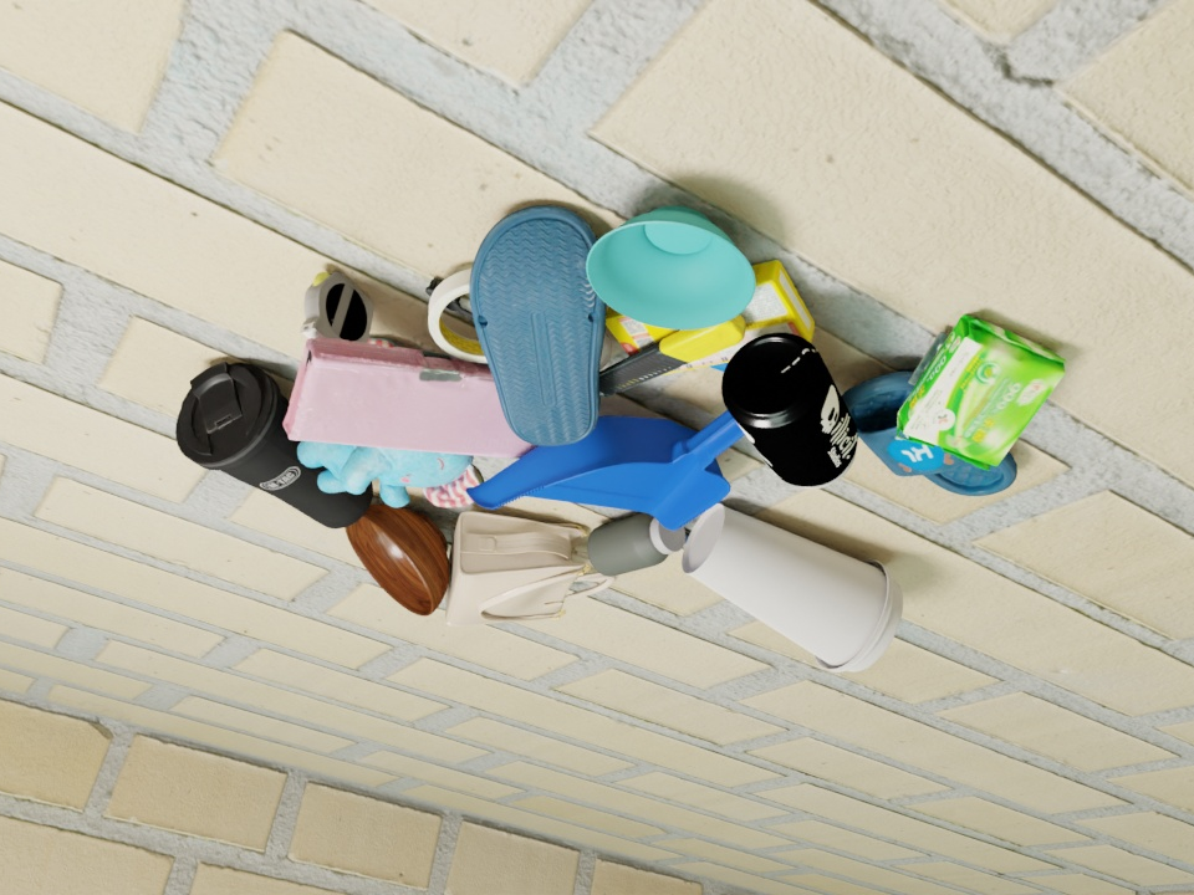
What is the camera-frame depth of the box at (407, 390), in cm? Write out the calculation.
Opposite edges: (283, 422), (531, 445)
Real size parallel to the image plane ≈ 21.2 cm
Apparent size = √((531 - 283)² + (445 - 422)²) = 249 px
Focal length ≈ 1140 px
Depth = focal length × real size / apparent size = 1140 × 21.2 / 249 = 97.1 cm
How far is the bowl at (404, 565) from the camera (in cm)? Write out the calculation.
Opposite edges: (364, 511), (443, 598)
Real size parallel to the image plane ≈ 13.5 cm
Apparent size = √((443 - 364)² + (598 - 511)²) = 118 px
Depth = focal length × real size / apparent size = 1140 × 13.5 / 118 = 130.4 cm
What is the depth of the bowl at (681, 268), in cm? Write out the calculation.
Opposite edges: (586, 269), (753, 269)
Real size parallel to the image plane ≈ 12.1 cm
Apparent size = 753 - 586 = 167 px
Depth = focal length × real size / apparent size = 1140 × 12.1 / 167 = 82.6 cm
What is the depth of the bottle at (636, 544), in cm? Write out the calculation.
Opposite edges: (588, 558), (685, 532)
Real size parallel to the image plane ≈ 11.0 cm
Apparent size = √((685 - 588)² + (558 - 532)²) = 100 px
Depth = focal length × real size / apparent size = 1140 × 11.0 / 100 = 125.4 cm
